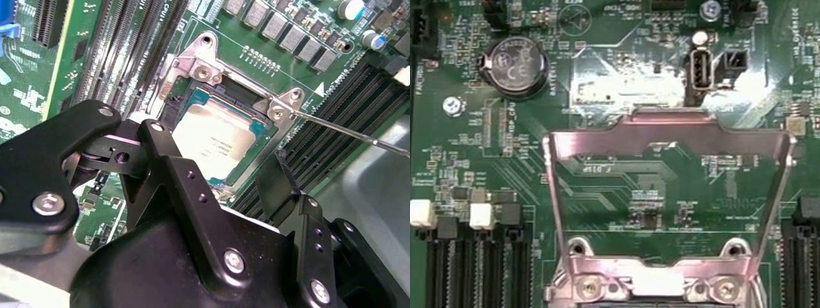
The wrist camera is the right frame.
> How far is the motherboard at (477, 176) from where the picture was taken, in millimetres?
164 millimetres.
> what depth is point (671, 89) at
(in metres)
0.166 metres.
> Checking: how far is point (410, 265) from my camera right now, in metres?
0.156 metres.
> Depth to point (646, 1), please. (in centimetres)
17.3 centimetres.
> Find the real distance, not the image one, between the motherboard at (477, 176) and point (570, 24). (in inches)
2.6 inches.
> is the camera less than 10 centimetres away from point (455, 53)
No.
